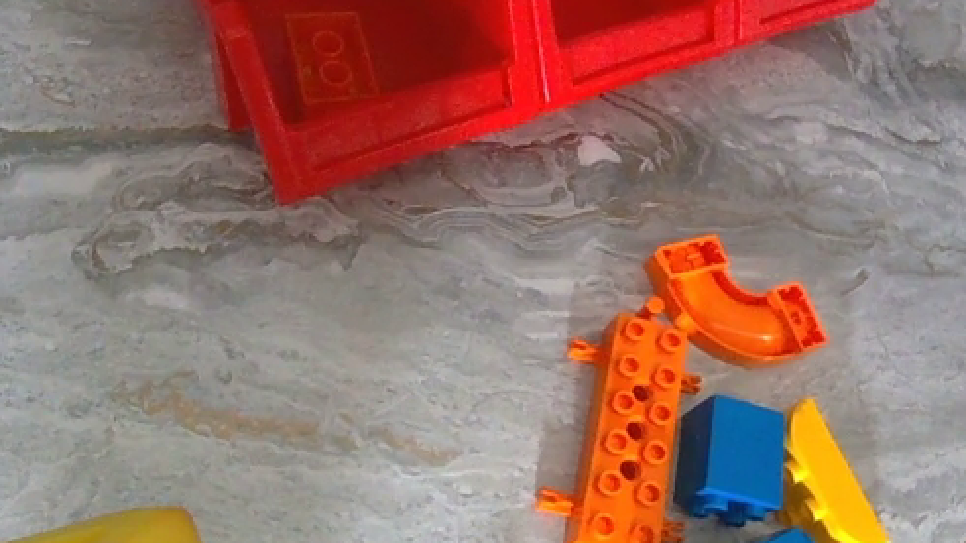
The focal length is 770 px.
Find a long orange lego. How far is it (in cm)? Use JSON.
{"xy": [616, 512], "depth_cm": 28.6}
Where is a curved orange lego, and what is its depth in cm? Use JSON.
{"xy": [744, 327], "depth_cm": 34.9}
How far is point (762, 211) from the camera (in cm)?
39.7
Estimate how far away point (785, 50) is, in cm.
45.8
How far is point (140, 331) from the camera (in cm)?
28.4
